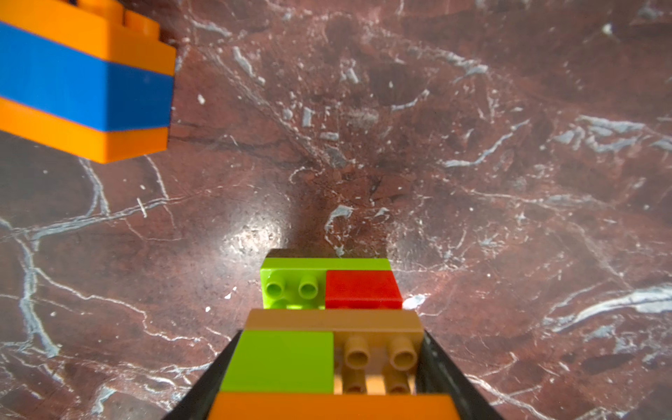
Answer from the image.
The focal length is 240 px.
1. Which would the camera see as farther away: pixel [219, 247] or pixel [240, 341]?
Pixel [219, 247]
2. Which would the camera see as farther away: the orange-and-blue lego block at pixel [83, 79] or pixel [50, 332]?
Pixel [50, 332]
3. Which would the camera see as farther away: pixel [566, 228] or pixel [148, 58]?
Pixel [566, 228]
